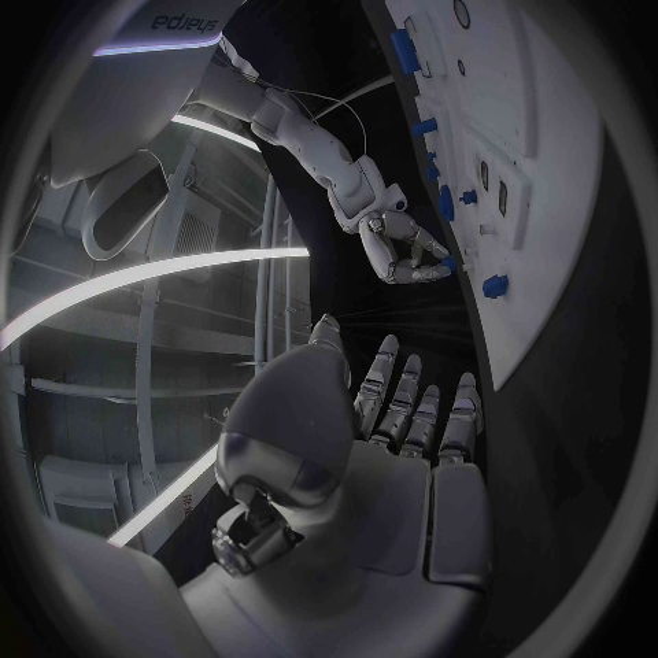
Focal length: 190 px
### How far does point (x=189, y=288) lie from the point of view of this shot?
About 196.0 centimeters from the camera.

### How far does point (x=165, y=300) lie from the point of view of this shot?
About 169.6 centimeters from the camera.

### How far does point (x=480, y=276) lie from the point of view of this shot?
About 20.7 centimeters from the camera.

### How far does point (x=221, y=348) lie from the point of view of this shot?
About 203.4 centimeters from the camera.

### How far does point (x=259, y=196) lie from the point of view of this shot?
About 287.4 centimeters from the camera.

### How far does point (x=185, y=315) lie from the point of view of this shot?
About 191.2 centimeters from the camera.

